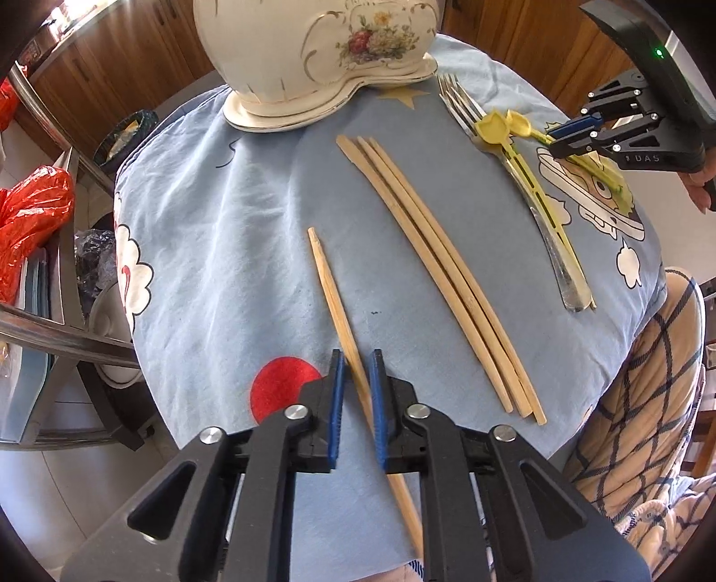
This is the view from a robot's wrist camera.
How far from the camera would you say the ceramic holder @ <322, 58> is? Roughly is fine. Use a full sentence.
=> The range from the camera to the ceramic holder @ <322, 58> is 11 centimeters.
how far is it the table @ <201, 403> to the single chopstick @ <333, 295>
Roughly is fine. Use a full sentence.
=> Measured point to point, the table @ <201, 403> and the single chopstick @ <333, 295> are 9 centimeters apart.
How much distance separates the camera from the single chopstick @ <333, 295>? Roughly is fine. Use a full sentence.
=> The camera sees the single chopstick @ <333, 295> at a depth of 13 centimeters.
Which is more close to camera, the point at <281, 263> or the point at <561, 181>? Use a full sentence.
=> Of the two, the point at <281, 263> and the point at <561, 181>, the one nearest the camera is the point at <281, 263>.
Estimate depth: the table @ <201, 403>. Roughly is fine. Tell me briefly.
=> The table @ <201, 403> sits 11 centimeters from the camera.
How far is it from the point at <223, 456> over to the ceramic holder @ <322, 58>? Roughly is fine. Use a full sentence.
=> The segment joining the point at <223, 456> and the ceramic holder @ <322, 58> has a length of 19 centimeters.
